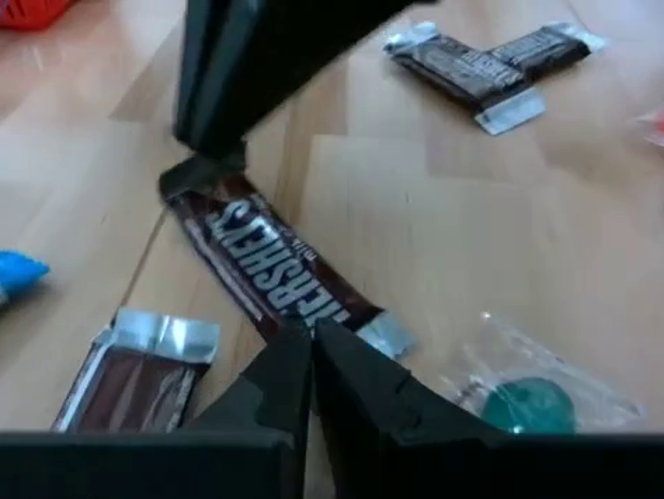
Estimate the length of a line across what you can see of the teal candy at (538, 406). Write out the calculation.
Physical size ≈ 1.9 cm
Edge pixels: (485, 406), (573, 406)
Apparent size = 573 − 485 = 88 px
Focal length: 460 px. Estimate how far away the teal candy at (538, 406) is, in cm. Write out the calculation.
Distance = focal length × physical size / apparent size = 460 × 1.9 / 88 = 9.9 cm
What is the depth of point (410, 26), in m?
0.249
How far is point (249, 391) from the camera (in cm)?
6.8
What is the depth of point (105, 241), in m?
0.143
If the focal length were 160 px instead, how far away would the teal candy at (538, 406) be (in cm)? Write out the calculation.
Distance = focal length × physical size / apparent size = 160 × 1.9 / 88 = 3.5 cm
